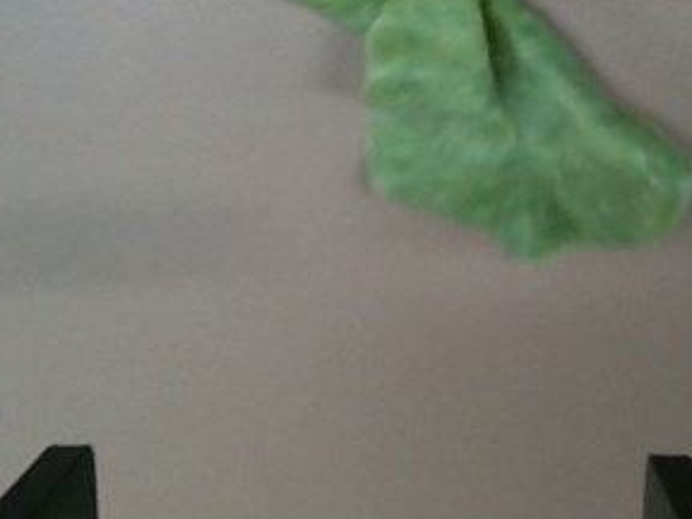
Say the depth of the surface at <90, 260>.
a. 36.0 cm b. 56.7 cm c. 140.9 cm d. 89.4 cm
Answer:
a. 36.0 cm
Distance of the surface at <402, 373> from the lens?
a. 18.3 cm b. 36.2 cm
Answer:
b. 36.2 cm
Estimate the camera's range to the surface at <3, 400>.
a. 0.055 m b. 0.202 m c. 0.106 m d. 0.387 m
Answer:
d. 0.387 m
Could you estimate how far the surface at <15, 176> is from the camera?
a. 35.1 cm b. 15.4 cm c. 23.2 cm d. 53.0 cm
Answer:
a. 35.1 cm
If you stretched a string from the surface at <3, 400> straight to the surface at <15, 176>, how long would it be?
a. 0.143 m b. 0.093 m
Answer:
b. 0.093 m
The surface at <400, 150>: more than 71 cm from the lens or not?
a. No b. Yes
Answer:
a. No
